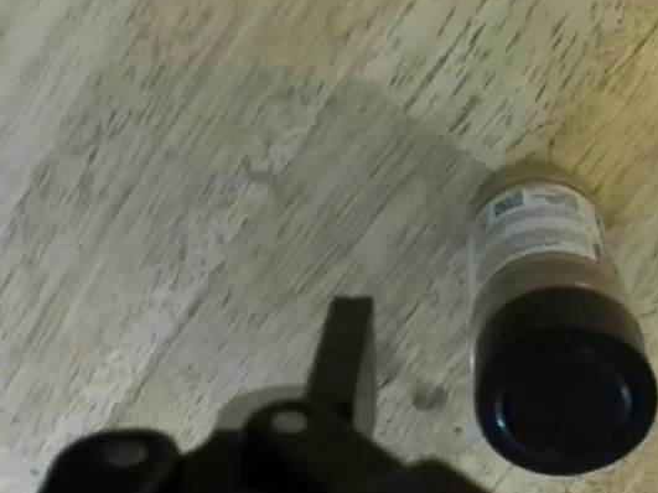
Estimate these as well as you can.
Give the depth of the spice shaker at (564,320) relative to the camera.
About 0.212 meters.

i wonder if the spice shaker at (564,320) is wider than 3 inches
No

